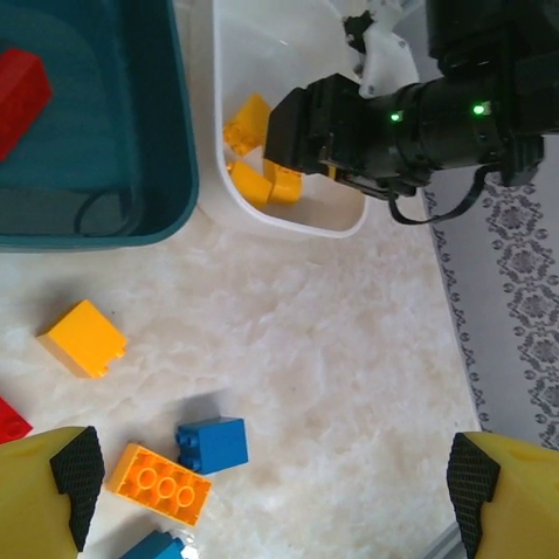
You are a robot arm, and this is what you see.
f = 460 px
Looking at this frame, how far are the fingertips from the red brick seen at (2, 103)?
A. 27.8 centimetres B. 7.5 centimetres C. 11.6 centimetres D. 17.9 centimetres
A
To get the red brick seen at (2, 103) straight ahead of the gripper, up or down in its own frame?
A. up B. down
A
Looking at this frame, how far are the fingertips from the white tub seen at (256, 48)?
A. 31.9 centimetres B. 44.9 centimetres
B
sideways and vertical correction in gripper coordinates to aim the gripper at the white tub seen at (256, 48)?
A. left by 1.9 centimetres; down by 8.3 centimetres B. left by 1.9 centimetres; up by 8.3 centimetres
B
